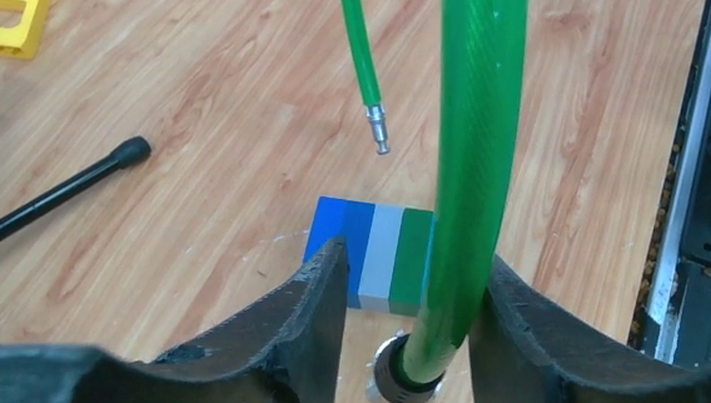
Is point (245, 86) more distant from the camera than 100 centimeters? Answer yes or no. no
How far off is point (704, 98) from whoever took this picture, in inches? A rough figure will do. Relative to the camera, point (704, 98) sits at a depth of 17 inches.
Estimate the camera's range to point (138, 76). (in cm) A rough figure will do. From the lens, point (138, 76) is about 48 centimeters away.
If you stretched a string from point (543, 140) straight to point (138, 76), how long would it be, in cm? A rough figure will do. Going straight from point (543, 140) to point (138, 76) covers 34 centimeters.
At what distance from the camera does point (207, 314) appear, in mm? Point (207, 314) sits 371 millimeters from the camera.
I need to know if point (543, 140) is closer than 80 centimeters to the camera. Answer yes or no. yes
